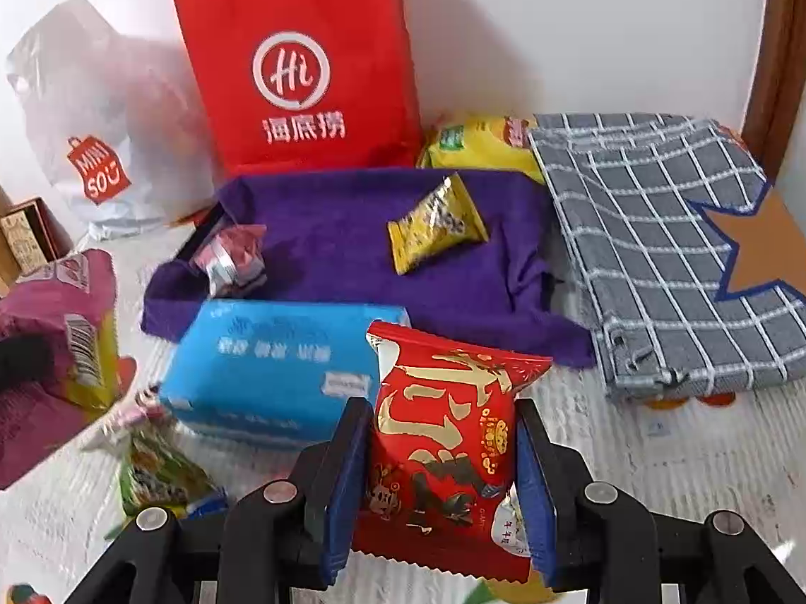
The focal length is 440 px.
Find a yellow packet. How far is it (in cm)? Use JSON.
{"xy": [436, 233], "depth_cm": 35.8}
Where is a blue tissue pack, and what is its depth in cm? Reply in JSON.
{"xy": [268, 370], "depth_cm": 23.8}
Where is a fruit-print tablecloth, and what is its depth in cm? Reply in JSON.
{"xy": [749, 490], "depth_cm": 21.2}
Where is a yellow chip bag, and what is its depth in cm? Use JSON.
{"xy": [481, 143], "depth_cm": 45.0}
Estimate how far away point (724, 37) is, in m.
0.392
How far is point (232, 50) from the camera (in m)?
0.348
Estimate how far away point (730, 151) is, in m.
0.375
